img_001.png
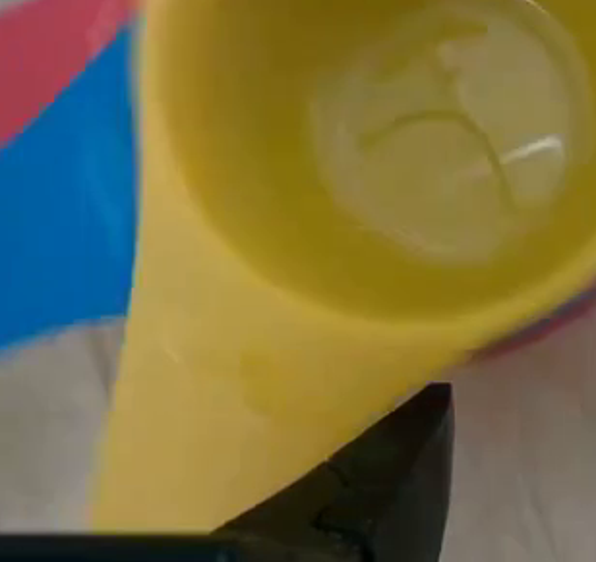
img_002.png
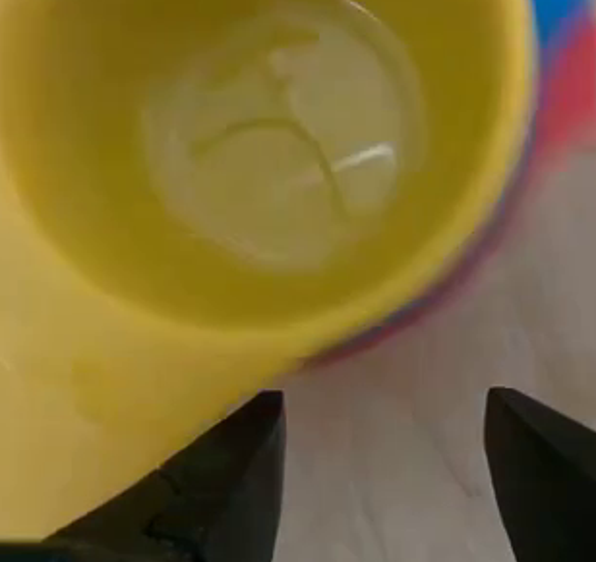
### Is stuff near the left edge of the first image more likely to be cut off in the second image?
yes

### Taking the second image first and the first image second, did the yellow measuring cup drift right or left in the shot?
right

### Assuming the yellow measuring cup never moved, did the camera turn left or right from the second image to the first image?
left

